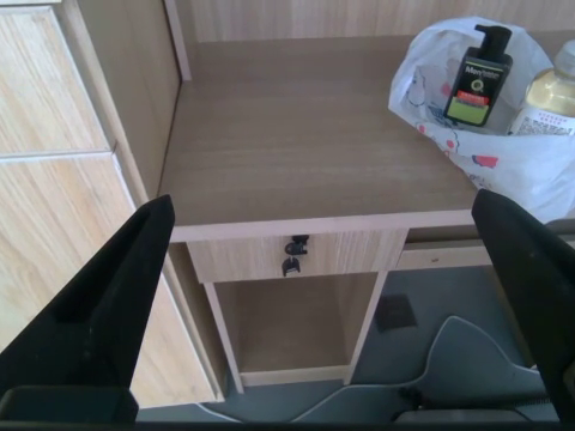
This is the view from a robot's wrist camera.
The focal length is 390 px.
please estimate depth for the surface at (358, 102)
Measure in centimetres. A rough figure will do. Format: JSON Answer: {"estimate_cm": 63}
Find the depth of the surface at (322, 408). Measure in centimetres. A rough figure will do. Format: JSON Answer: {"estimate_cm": 100}
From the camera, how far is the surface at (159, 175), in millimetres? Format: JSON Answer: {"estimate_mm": 508}
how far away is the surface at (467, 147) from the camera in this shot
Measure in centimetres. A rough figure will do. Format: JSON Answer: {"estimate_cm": 46}
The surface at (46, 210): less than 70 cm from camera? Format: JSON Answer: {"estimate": true}
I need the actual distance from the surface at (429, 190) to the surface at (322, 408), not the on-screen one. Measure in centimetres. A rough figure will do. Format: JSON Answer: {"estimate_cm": 73}
